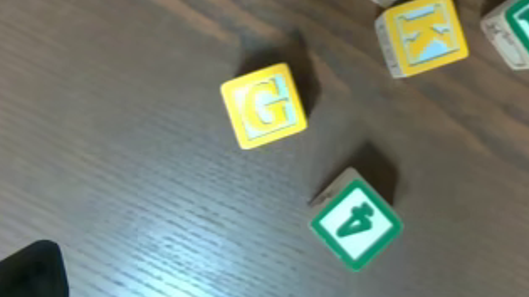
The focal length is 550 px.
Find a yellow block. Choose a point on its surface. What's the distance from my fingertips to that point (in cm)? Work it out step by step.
Where the fingertips would meet: at (297, 274), depth ≈ 9.5 cm
Yellow block: at (262, 104), depth ≈ 23.3 cm
Forward = object depth - fingertip depth = 23.3 - 9.5 = 13.8 cm
Right of the fingertips ≈ -1.6 cm
Down from the fingertips ≈ -2.4 cm
Distance = sqrt(forward^2 + right^2 + down^2) = sqrt(13.8^2 + (-1.6)^2 + (-2.4)^2) = 14.1 cm
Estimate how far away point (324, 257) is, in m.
0.262
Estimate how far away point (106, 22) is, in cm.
26.3
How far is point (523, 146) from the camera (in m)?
0.263
